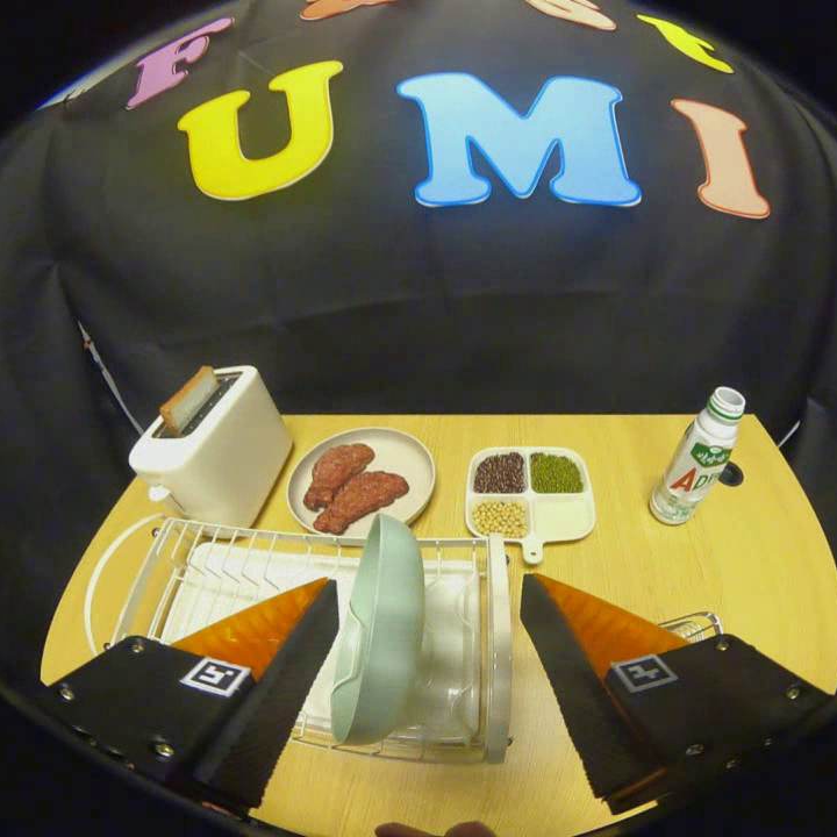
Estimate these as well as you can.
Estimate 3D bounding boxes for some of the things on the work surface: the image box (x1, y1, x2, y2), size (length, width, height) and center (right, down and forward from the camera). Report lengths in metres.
- white divided tray: [465, 446, 595, 565], [0.150, 0.131, 0.017], [0.133, 0.128, 0.417] m

